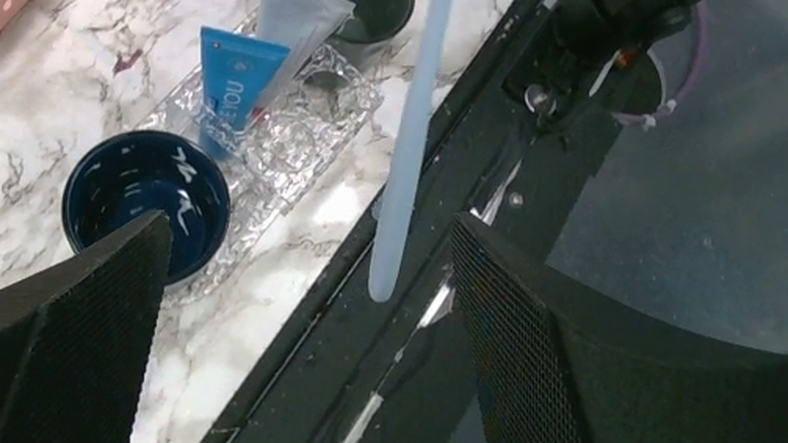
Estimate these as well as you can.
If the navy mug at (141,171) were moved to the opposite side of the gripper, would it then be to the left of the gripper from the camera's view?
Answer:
No
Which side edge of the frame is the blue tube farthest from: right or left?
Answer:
Right
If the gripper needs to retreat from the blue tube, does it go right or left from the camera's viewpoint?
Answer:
Right
